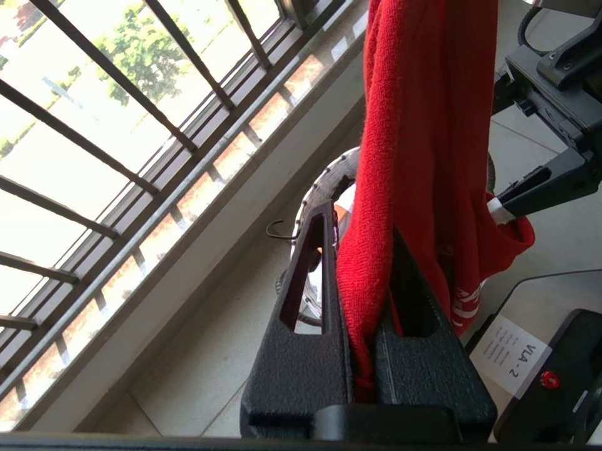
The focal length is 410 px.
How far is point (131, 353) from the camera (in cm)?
102.8
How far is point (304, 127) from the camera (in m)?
1.020
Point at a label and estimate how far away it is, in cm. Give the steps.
Pixel: (509, 354)
Edge pixels: (493, 379), (525, 330)
Size in the image = √((525 − 493)² + (379 − 330)²) = 59 px
True size ≈ 10.0 cm
Distance from the camera = focal length × true size ÷ size in the image = 410 × 10.0 ÷ 59 = 69.5 cm
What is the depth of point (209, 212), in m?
0.931
